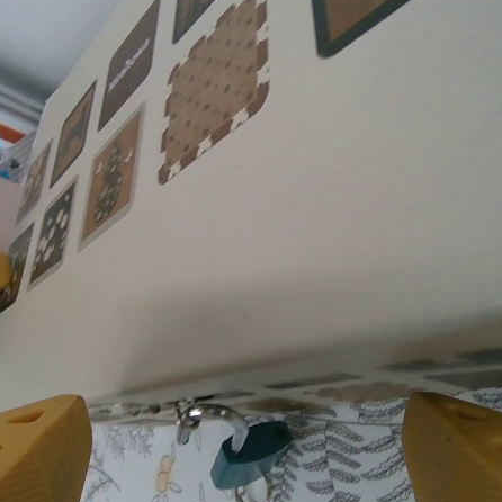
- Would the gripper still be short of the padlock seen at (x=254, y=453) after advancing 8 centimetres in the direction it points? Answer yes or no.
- No.
